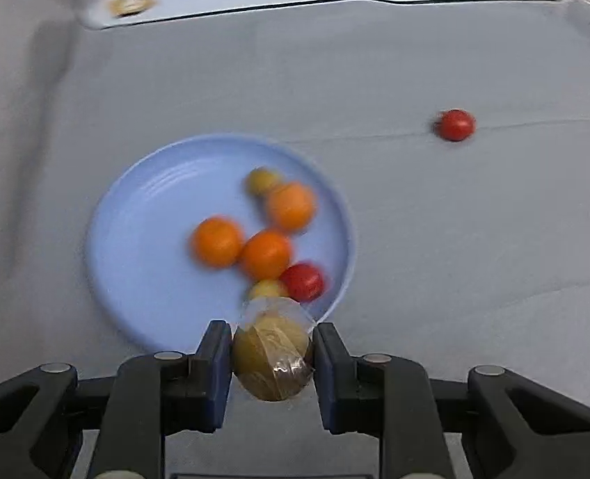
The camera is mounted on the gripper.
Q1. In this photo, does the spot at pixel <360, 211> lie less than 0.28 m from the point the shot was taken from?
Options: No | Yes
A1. No

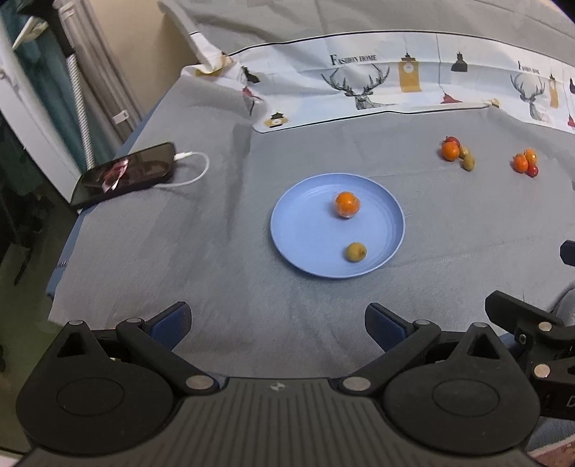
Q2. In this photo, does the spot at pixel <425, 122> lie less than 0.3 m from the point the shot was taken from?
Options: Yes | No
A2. No

